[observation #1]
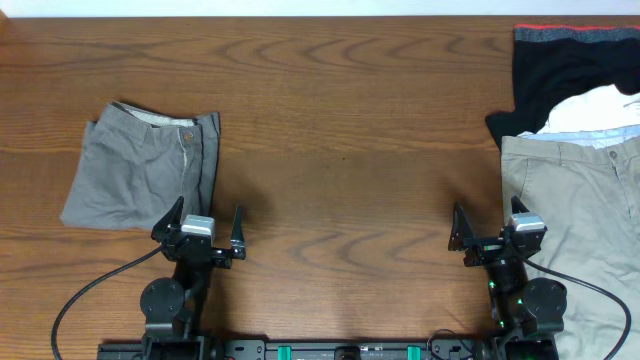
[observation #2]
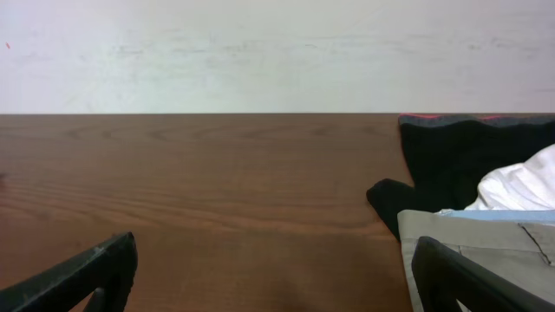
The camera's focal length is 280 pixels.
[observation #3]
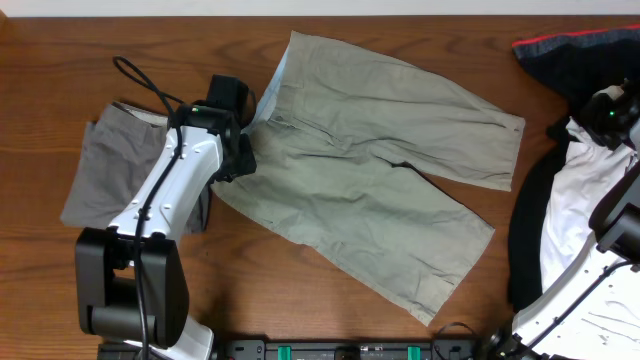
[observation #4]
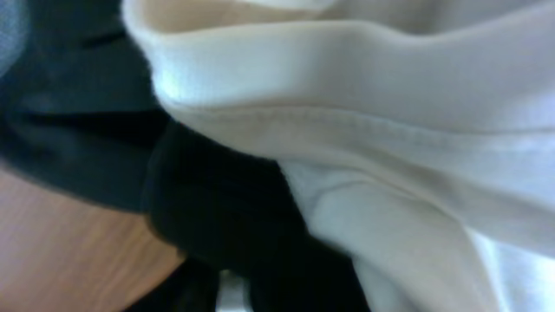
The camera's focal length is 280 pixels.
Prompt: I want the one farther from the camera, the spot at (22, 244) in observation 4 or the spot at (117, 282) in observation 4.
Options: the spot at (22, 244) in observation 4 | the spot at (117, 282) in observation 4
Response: the spot at (22, 244) in observation 4

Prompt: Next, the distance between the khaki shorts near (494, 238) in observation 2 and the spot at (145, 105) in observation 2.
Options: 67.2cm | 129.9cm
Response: 67.2cm

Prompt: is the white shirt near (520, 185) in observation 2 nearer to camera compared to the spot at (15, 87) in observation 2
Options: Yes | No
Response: Yes

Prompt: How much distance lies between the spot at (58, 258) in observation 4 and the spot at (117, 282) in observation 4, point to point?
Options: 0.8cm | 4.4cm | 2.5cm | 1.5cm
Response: 4.4cm

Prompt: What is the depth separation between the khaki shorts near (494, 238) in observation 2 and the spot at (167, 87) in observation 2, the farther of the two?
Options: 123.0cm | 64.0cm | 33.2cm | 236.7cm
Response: 33.2cm

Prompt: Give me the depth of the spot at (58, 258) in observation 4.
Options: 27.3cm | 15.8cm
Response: 15.8cm

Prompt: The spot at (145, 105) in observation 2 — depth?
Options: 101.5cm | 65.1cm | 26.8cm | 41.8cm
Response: 65.1cm

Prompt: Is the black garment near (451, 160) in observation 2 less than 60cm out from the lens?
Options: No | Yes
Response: Yes

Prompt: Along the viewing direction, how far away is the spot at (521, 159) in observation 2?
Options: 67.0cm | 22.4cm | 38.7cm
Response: 38.7cm

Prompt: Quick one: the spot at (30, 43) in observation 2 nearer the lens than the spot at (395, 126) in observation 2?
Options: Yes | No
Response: No

